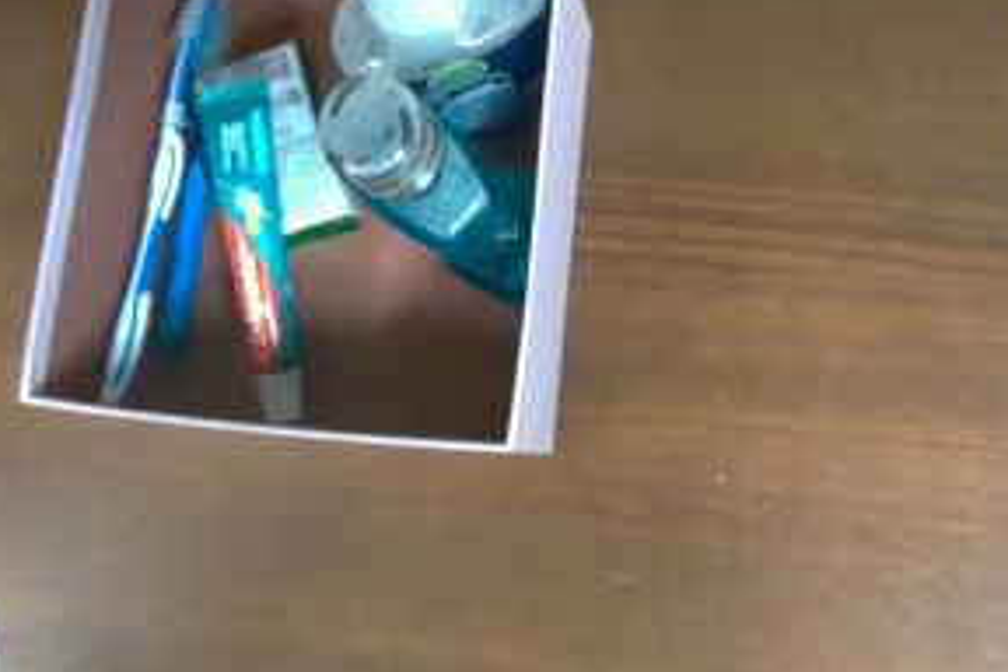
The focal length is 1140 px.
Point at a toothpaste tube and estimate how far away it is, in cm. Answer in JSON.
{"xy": [232, 103], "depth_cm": 47.6}
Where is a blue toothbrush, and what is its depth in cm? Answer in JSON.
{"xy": [201, 15], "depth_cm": 50.1}
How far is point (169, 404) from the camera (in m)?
0.510
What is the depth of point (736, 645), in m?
0.454
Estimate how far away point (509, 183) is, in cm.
41.3
